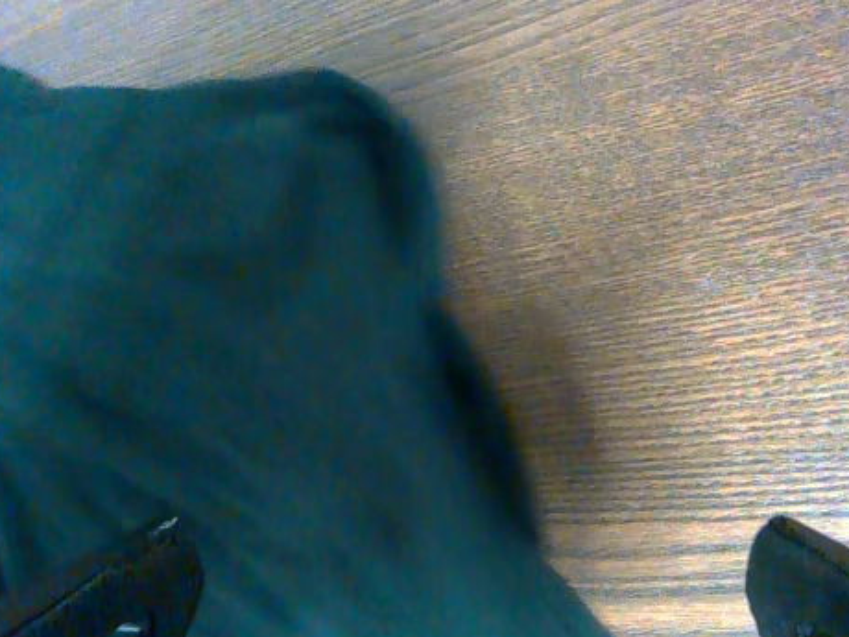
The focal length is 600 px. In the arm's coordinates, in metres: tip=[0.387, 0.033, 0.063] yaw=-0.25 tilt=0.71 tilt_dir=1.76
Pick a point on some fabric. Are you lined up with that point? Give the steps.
Fabric: pixel (174, 342)
Going straight down, the gripper lands at: (562, 511)
Error right in the image ≈ -0.142 m
Error up in the image ≈ 0.054 m
Image right, in the arm's axes = (cos(yaw), sin(yaw)) = (cos(-0.25), sin(-0.25)) = (0.969, -0.247)
Image up, in the arm's axes = (-sin(yaw), cos(yaw)) = (0.247, 0.969)
Move = error right · image right + error up · image up = -0.142 · (0.969, -0.247) + 0.054 · (0.247, 0.969) = (-0.124, 0.087) m
Target = tip + move = (0.387, 0.033) + (-0.124, 0.087) = (0.263, 0.120) m
Distance to move = √((-0.124)² + 0.087²) = 0.151 m
Lined up (within 0.02 m)? 0.151 ≥ 0.02, so no
